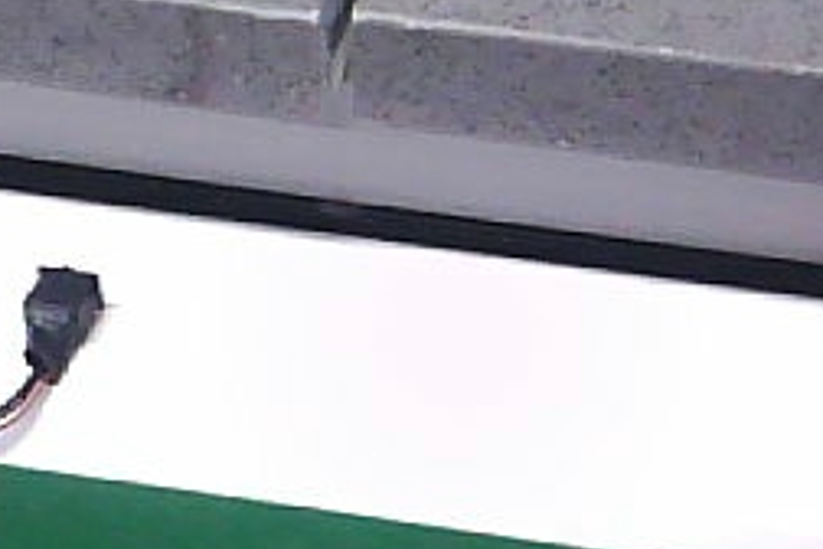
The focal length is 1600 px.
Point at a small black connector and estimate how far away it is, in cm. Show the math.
Pixel: (66, 305)
Endpoints: (30, 360), (82, 273)
Apparent size = √((82 − 30)² + (360 − 273)²) = 101 px
Actual size ≈ 3.3 cm
Depth = focal length × actual size / apparent size = 1600 × 3.3 / 101 = 52.3 cm
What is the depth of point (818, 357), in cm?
51.8
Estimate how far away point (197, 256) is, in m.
0.549
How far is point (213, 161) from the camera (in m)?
0.554
